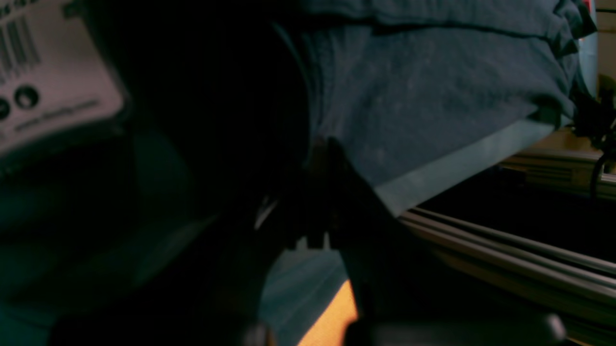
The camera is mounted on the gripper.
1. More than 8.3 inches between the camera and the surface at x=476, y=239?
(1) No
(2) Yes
2
